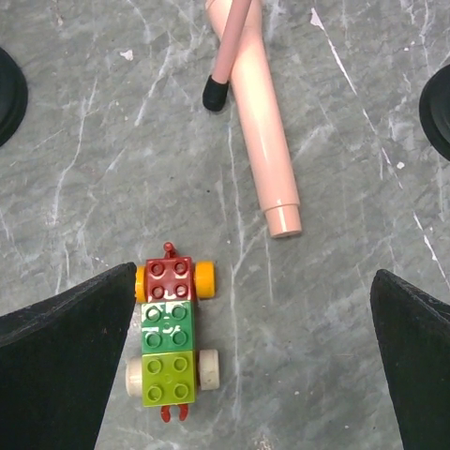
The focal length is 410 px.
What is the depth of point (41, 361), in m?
0.09
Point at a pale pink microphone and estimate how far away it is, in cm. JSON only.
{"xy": [248, 79], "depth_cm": 32.3}
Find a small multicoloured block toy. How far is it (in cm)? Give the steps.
Location: (174, 369)
Edge pixels: (172, 245), (172, 405)
Size in pixels = 405 - 245 = 160 px
Actual size ≈ 10.7 cm
Depth = focal length × actual size / size in pixels = 410 × 10.7 / 160 = 27.4 cm
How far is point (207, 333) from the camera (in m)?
0.30
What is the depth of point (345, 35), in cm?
38.3
